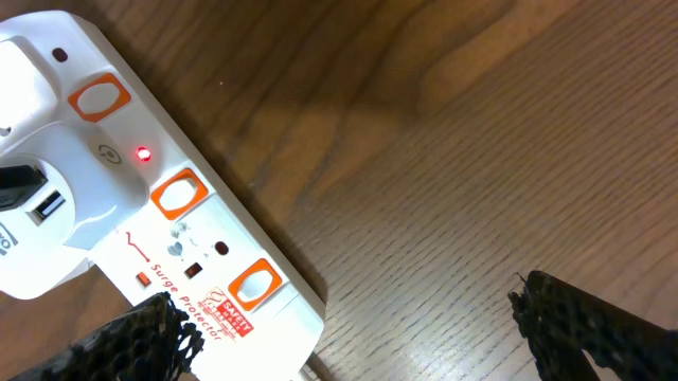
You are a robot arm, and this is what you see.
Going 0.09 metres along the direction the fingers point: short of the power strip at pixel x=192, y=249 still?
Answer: no
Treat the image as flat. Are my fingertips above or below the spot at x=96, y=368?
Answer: above
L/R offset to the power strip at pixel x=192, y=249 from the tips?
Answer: 0.07 metres left
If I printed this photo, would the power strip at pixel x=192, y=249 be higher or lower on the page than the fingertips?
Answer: higher
